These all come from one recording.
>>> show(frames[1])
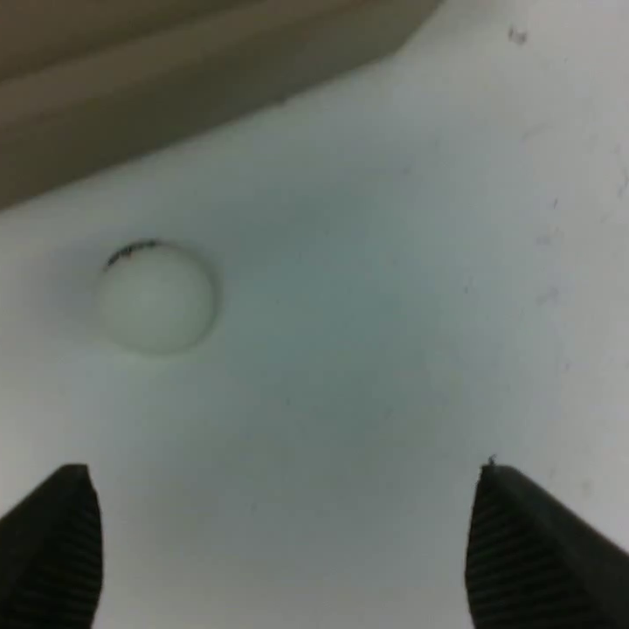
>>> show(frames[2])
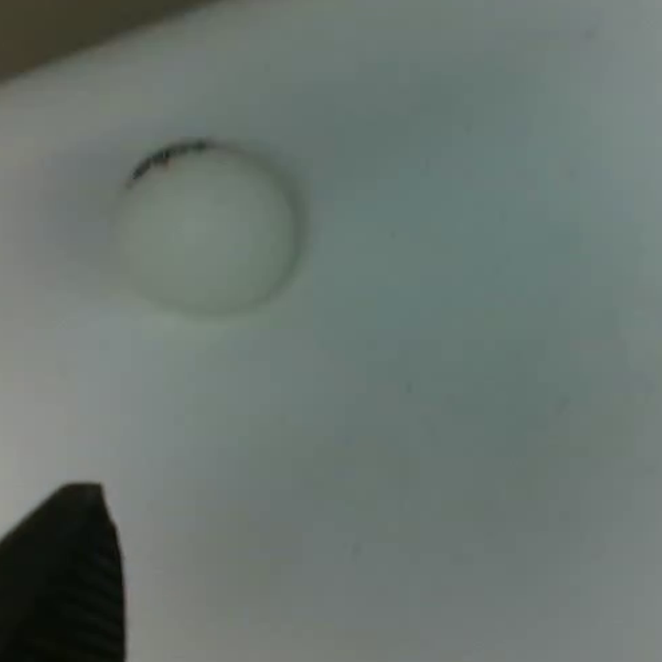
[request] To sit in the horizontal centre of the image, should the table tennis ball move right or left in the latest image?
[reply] right
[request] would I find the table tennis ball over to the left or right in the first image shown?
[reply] left
